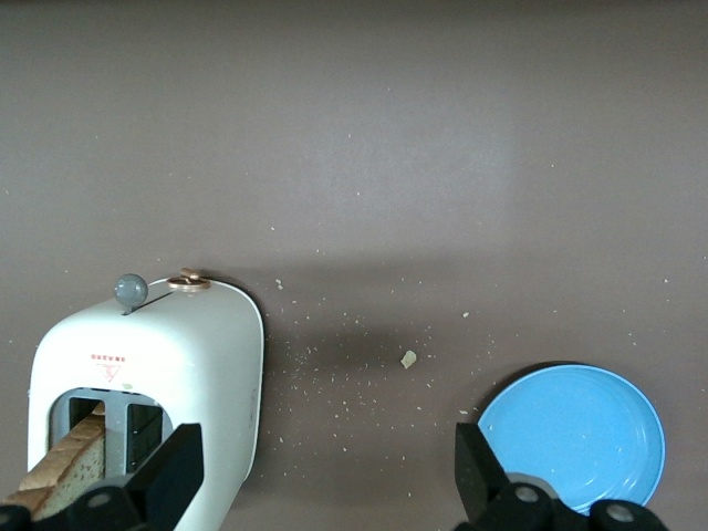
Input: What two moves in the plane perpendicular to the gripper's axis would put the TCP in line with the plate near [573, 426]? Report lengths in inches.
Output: Move 9.4in to the right and 5.1in down.
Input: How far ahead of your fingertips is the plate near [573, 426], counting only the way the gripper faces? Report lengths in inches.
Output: Roughly 10.9in ahead of the tips.
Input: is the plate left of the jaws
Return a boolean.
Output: False
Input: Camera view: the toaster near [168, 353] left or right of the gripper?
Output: Left!
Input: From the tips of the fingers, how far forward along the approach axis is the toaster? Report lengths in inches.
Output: That'd be 5.0in.
